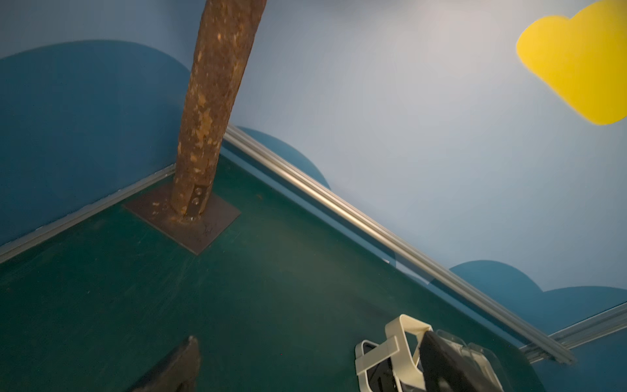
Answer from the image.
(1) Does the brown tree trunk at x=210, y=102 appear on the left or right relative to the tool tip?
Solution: left
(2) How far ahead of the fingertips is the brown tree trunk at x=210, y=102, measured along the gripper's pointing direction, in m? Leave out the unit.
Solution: 0.221
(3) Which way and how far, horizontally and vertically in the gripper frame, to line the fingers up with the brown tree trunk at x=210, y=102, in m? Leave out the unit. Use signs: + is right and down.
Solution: -0.115, -0.080
